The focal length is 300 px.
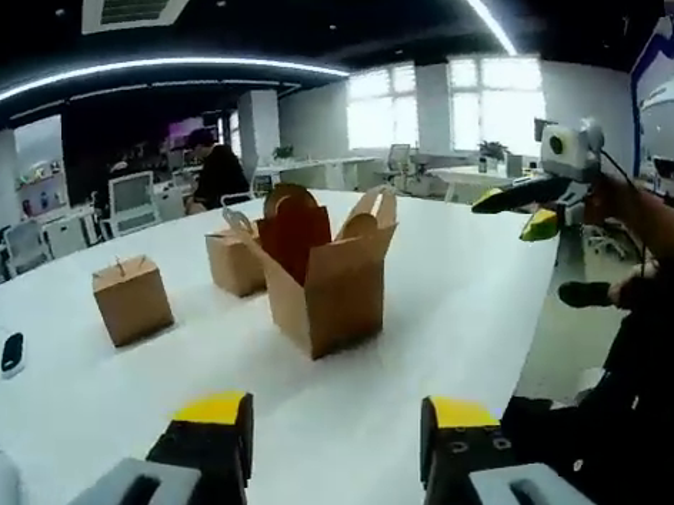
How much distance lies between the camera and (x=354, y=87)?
5126 millimetres

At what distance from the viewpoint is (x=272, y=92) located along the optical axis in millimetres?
5725

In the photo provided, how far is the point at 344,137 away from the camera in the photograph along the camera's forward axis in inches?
219.10

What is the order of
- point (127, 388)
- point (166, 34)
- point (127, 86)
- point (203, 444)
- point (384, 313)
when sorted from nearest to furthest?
point (203, 444), point (127, 388), point (384, 313), point (166, 34), point (127, 86)

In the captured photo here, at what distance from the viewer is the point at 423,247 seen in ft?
1.910

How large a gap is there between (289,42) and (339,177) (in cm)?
220.9

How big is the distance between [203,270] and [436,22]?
13.624 ft

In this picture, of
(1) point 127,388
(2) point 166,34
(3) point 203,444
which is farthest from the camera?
(2) point 166,34

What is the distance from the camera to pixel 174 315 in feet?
1.245

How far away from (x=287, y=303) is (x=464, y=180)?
225.1 cm

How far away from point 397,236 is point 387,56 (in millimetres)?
5019

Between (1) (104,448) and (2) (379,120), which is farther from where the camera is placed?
(2) (379,120)

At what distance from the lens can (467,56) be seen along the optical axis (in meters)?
3.690

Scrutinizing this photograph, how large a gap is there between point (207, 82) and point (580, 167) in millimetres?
5713

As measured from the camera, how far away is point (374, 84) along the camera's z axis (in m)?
4.865

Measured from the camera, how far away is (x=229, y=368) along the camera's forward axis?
27.8 cm

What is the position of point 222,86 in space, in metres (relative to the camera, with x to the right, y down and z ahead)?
(-2.199, -3.247, 4.901)

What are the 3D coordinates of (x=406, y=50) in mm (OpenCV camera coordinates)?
(1137, -3272, 3994)

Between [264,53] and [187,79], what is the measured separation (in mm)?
1551

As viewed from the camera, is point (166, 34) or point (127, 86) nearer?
point (166, 34)

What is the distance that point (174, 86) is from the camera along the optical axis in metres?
4.131

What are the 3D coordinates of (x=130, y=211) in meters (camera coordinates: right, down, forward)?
(-1.760, -0.362, 2.127)

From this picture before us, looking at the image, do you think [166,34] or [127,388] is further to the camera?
[166,34]
